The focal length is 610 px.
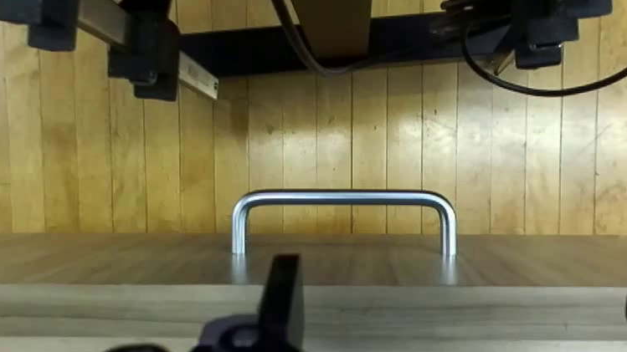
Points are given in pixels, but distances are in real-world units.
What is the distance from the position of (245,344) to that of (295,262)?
4.0cm

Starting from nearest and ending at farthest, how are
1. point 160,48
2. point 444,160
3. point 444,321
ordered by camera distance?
point 444,321
point 160,48
point 444,160

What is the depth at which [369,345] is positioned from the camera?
8.78 inches

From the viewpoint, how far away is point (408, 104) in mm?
975

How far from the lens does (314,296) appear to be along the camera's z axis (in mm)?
225

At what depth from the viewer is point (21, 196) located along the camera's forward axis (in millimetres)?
1006

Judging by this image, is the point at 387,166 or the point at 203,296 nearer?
the point at 203,296

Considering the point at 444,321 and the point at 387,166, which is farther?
the point at 387,166

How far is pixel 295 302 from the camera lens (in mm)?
137

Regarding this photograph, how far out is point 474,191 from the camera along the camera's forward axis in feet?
3.188

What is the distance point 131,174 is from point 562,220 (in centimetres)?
69.2

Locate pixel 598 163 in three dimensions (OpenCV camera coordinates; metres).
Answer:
(0.455, -0.020, 0.960)

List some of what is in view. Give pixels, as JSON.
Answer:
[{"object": "silver bar handle", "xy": [344, 197]}]

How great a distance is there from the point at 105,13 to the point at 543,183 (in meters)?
0.835

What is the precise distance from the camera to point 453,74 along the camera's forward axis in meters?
0.971

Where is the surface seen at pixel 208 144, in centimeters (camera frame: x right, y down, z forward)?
(-16.6, -4.9, 99.0)

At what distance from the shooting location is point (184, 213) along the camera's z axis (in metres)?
0.994

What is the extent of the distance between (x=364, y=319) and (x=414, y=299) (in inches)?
0.79
